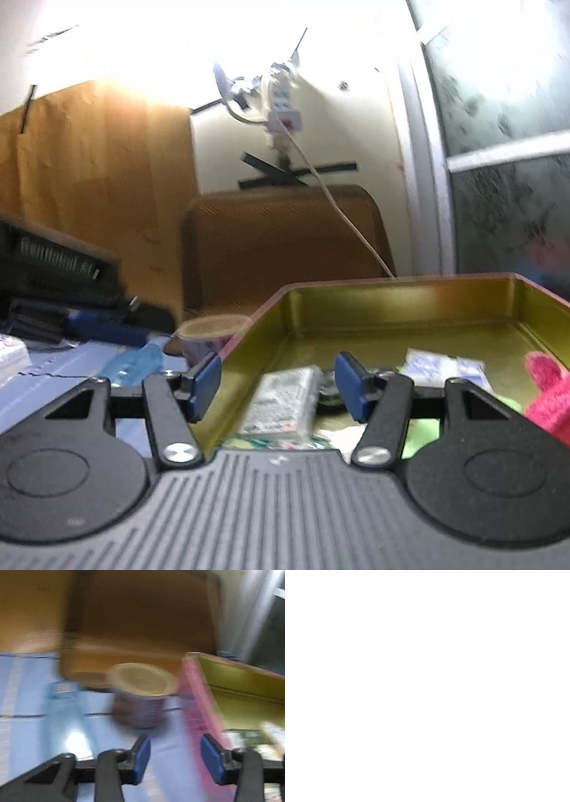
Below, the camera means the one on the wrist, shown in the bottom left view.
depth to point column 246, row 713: 0.38 m.
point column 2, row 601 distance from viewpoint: 0.37 m.
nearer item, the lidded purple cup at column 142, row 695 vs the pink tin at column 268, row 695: The lidded purple cup.
